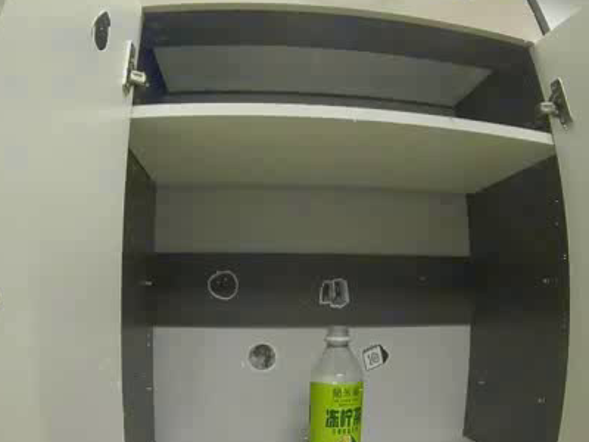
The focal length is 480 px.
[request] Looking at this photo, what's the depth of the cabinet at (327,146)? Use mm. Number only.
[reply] 549
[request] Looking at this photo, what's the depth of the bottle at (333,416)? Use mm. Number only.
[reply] 481
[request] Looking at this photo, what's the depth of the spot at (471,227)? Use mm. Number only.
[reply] 732
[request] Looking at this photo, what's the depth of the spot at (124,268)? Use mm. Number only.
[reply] 478
